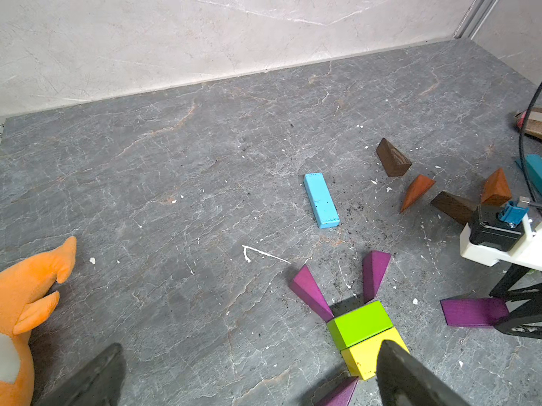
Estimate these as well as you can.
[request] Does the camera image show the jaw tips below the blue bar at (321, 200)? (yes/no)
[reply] Yes
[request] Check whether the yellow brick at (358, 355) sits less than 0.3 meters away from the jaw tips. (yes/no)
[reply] Yes
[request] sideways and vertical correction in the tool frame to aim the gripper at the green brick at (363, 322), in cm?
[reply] Right 12.4 centimeters / down 13.5 centimeters
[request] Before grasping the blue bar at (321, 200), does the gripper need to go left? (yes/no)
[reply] No
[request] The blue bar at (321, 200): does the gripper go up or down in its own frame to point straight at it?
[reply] Down
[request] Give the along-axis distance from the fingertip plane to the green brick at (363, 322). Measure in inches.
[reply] 5.3 inches
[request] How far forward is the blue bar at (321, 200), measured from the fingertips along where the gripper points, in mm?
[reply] 284 millimeters
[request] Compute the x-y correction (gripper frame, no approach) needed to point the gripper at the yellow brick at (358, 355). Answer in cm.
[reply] Right 11.2 centimeters / down 15.1 centimeters
